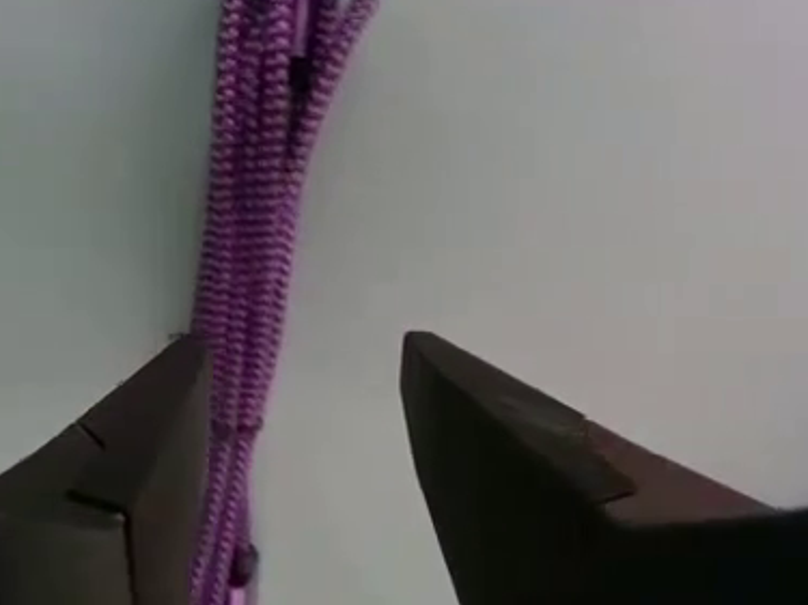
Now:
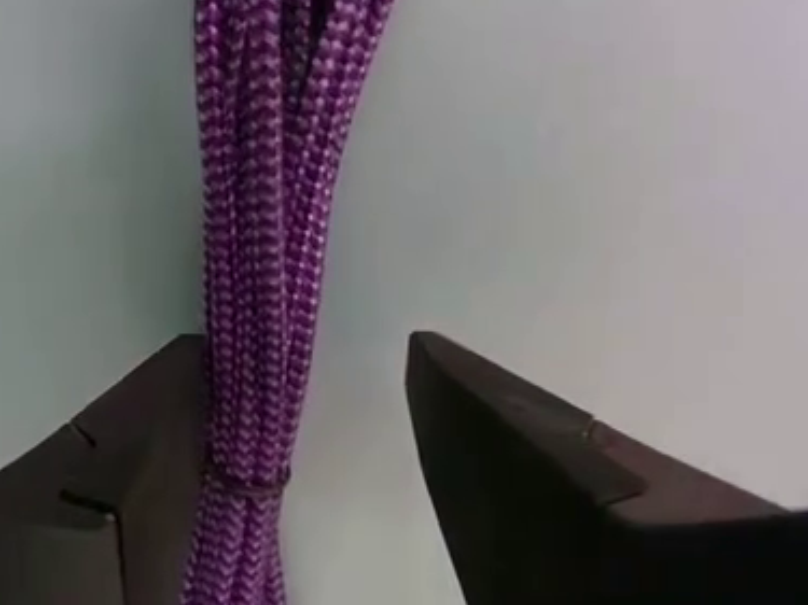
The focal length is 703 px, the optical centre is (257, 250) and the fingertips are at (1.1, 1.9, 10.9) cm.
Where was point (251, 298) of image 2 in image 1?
[244, 289]
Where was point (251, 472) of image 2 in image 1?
[237, 420]
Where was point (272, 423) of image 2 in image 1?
[256, 382]
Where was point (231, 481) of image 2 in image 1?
[222, 428]
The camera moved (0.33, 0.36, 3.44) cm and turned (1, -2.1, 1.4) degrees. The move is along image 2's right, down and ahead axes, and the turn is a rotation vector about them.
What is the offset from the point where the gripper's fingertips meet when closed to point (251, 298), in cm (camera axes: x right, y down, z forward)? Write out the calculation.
Match in image 1: (244, 289)
Lens distortion: small, but the parallax is too slight for a reliable depth
Depth by eye ≈ 10.4 cm
Right of the camera = (x − centre x) × depth / focal length = (251 − 257) × 10.4 / 703 = -0.1 cm
Down from the camera = (y − centre y) × depth / focal length = (298 − 250) × 10.4 / 703 = 0.7 cm
From the fingertips = (right, down, depth) − fingertips = (-0.1, 0.7, 10.4) − (1.1, 1.9, 10.9) = (-1.2, -1.2, -0.5) cm
If I closed now, would that point be between the fingertips? maybe
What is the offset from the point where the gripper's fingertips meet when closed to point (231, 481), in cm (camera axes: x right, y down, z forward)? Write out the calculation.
Match in image 1: (222, 428)
Lens distortion: small
With the camera's turn undone = (222, 428) rotated by (-1, 2.1, -1.4) degrees = (252, 441)
Parallax in y = 441 − 481 = -40 px
Pixels from centre = 441 − 250 = 191 px
Depth = (focal length × move down − pixels from centre × move ahead) / parallax = (703 × 0.36 − 191 × 3.44) / (-40) = (253.08 − 657.04) / (-40) = -403.96 / (-40) = 10.1 cm
Right of the camera = (x − centre x) × depth / focal length = (231 − 257) × 10.1 / 703 = -0.4 cm
Down from the camera = (y − centre y) × depth / focal length = (481 − 250) × 10.1 / 703 = 3.3 cm
From the fingertips = (right, down, depth) − fingertips = (-0.4, 3.3, 10.1) − (1.1, 1.9, 10.9) = (-1.5, 1.4, -0.8) cm
If I closed now, would that point be between the fingertips? maybe
